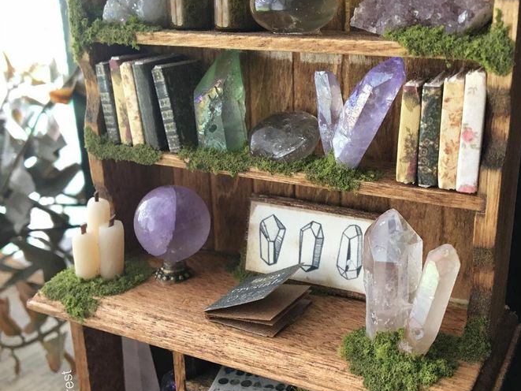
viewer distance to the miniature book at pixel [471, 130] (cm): 20
